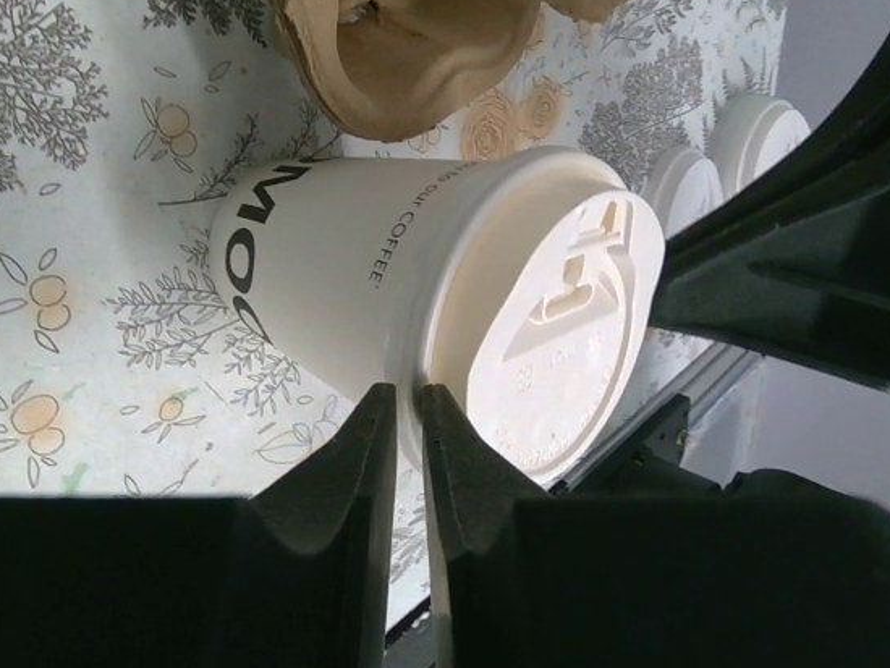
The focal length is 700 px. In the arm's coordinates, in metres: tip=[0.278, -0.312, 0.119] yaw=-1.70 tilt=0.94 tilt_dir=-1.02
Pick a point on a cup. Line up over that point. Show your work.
Cup: at (419, 272)
Spot straight below the gripper: (375, 372)
Gap right in the picture ≈ 0.006 m
Gap up in the picture ≈ 0.023 m
Picture right, in the arm's axes = (cos(yaw), sin(yaw)) = (cos(-1.70), sin(-1.70)) = (-0.129, -0.992)
Picture up, in the arm's axes = (-sin(yaw), cos(yaw)) = (0.992, -0.129)
Move = gap right × picture right + gap up × picture up = 0.006 × (-0.129, -0.992) + 0.023 × (0.992, -0.129) = (0.022, -0.009) m
New position = tip + move = (0.278, -0.312) + (0.022, -0.009) = (0.300, -0.321) m
Length of the move = √(0.022² + (-0.009)²) = 0.024 m
Lined up before the move (within 0.02 m)? 0.024 ≥ 0.02, so no
